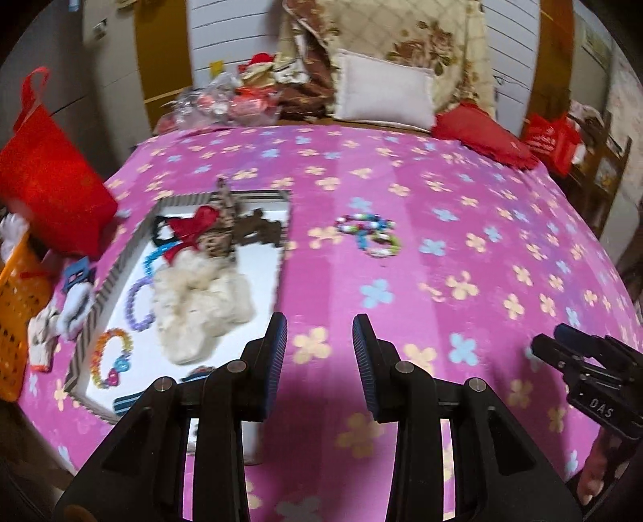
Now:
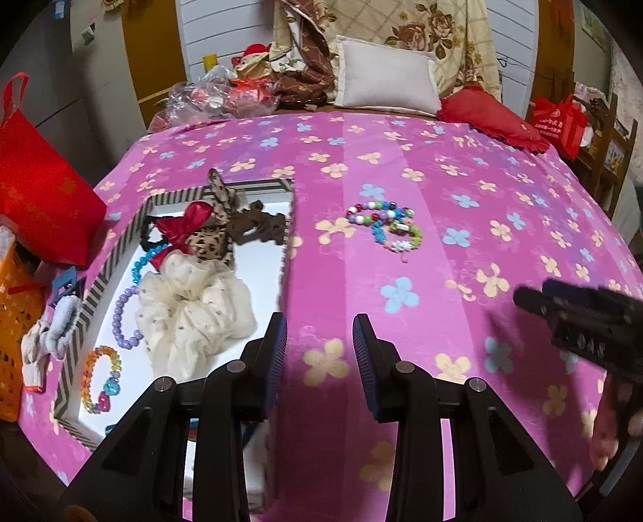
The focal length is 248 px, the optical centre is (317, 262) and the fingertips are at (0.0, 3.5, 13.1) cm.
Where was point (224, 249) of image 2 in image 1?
[229, 249]
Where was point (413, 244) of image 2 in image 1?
[392, 251]
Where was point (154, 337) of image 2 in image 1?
[167, 320]
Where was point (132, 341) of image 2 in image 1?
[144, 324]
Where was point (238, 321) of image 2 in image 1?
[240, 308]
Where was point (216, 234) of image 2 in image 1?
[223, 235]
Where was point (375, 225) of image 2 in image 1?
[359, 234]
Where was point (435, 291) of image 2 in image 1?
[409, 292]
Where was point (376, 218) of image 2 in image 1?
[361, 228]
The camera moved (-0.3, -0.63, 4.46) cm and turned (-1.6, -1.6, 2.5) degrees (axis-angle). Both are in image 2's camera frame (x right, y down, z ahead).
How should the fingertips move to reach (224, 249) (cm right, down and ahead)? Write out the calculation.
In image 1: (229, 249)
Lens distortion: small
With the camera's turn undone = (229, 249) rotated by (1.6, 1.6, -2.5) degrees = (236, 246)
Shift in x = 236 − 224 = 12 px
Pixels from centre = 236 − 317 = -81 px
Depth = (focal length × move right − pixels from centre × move ahead) ÷ shift = (248 × (-0.3) − (-81) × 4.46) ÷ 12 = (-74.4 − (-361.26)) ÷ 12 = 286.86 ÷ 12 = 23.9 cm
Right of the camera ≈ -9.5 cm
Down from the camera ≈ -1.3 cm
From the fingertips = (right, down, depth) − fingertips = (-9.5, -1.3, 23.9) − (0.0, 3.5, 13.1) = (-9.5, -4.8, 10.8) cm
Would the fingertips close on that exact spot? no
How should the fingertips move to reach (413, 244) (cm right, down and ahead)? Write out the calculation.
In image 1: (392, 251)
Lens distortion: too large to triangulate
Estimated depth ≈ 25.4 cm
Right of the camera ≈ 10.4 cm
Down from the camera ≈ -2.0 cm
From the fingertips = (right, down, depth) − fingertips = (10.4, -2.0, 25.4) − (0.0, 3.5, 13.1) = (10.4, -5.5, 12.3) cm
Would the fingertips close on that exact spot? no
